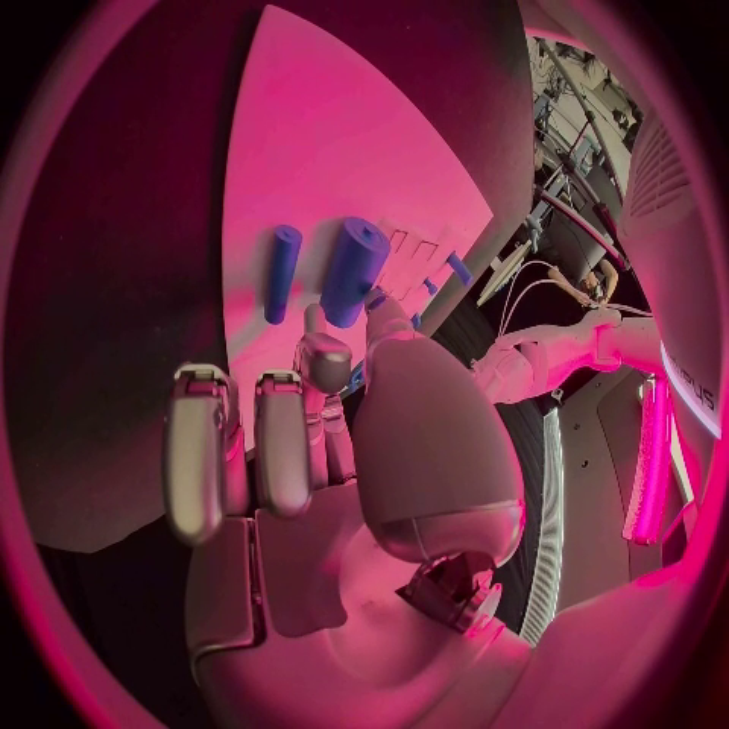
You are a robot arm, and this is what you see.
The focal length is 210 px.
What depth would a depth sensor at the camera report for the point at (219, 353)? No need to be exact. Around 13 cm.
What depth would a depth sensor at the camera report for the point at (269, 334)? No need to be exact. Around 15 cm.
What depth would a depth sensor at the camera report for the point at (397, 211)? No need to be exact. Around 14 cm.
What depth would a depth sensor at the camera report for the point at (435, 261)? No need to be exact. Around 24 cm.
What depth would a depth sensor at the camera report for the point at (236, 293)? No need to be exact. Around 10 cm.
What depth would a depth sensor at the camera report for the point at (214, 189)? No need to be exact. Around 6 cm.
